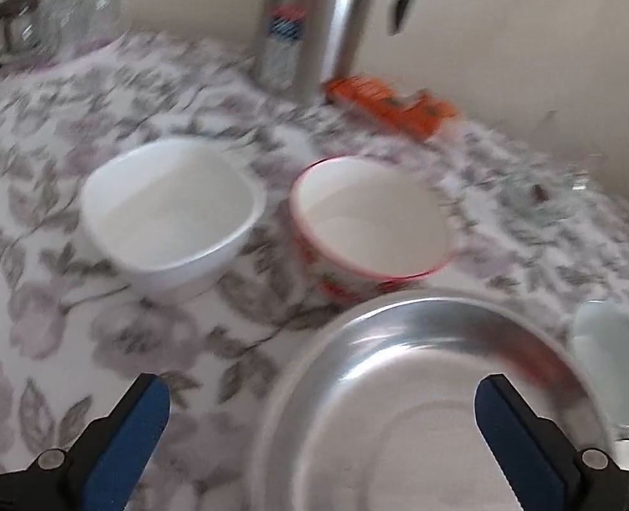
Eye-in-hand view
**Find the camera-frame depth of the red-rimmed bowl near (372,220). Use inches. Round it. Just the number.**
13

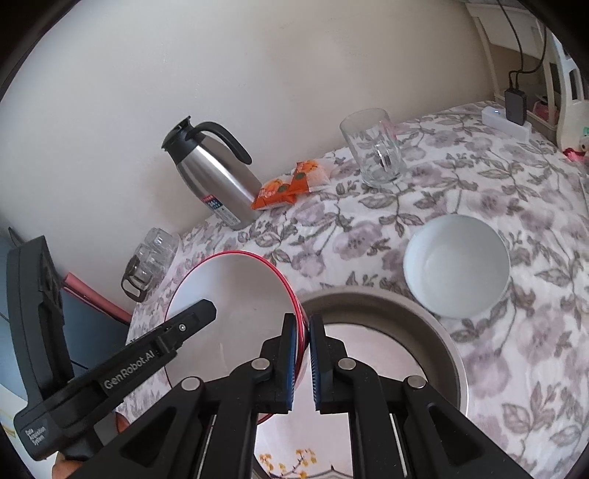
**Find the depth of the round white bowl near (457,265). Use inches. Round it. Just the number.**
8

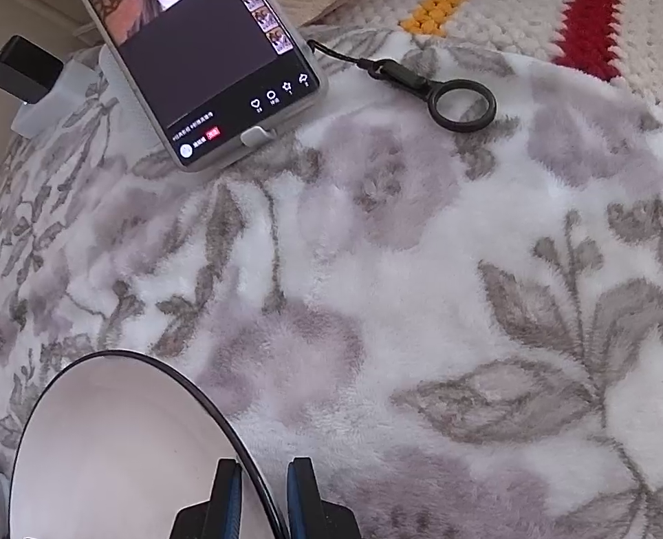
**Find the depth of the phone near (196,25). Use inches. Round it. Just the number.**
6

